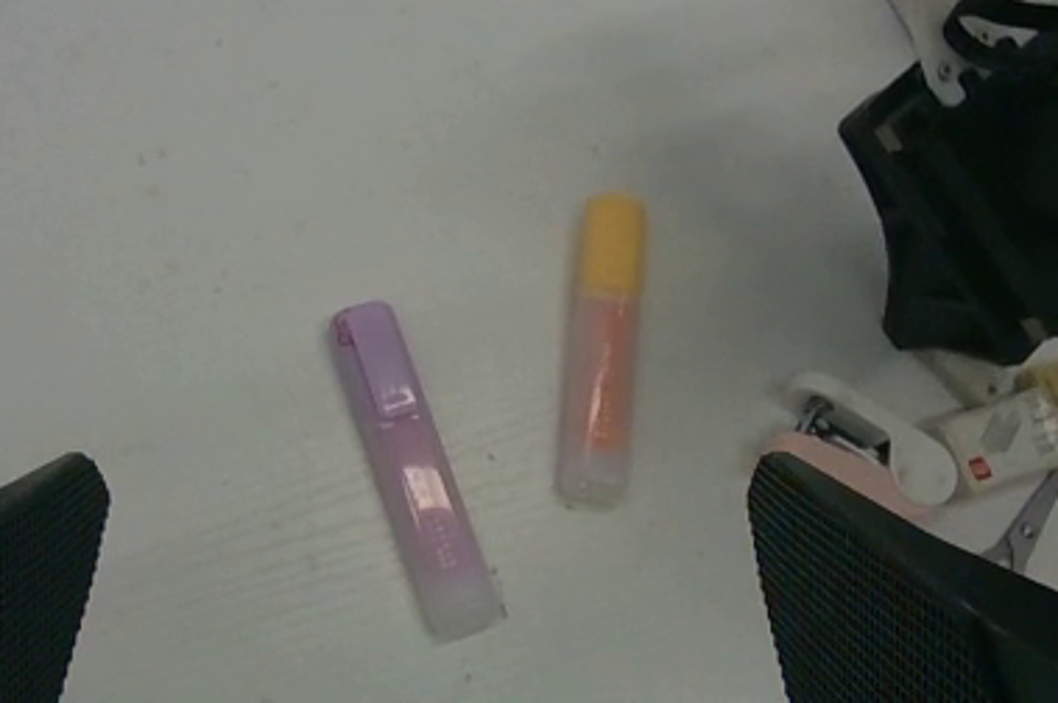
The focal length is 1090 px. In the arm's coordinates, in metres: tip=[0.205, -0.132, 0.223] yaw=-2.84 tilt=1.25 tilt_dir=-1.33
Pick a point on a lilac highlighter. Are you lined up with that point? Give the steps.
Lilac highlighter: pixel (414, 470)
Where the gripper would land if lowered vertically: (322, 694)
Gap right in the image ≈ 0.026 m
Gap up in the image ≈ 0.071 m
Image right, in the arm's axes = (cos(yaw), sin(yaw)) = (cos(-2.84), sin(-2.84)) = (-0.955, -0.297)
Image up, in the arm's axes = (-sin(yaw), cos(yaw)) = (0.297, -0.955)
Move = gap right * image right + gap up * image up = 0.026 * (-0.955, -0.297) + 0.071 * (0.297, -0.955) = (-0.004, -0.076) m
Target = tip + move = (0.205, -0.132) + (-0.004, -0.076) = (0.201, -0.208) m
Length of the move = sqrt((-0.004)^2 + (-0.076)^2) = 0.076 m
Lined up (within 0.02 m)? 0.076 >= 0.02, so no
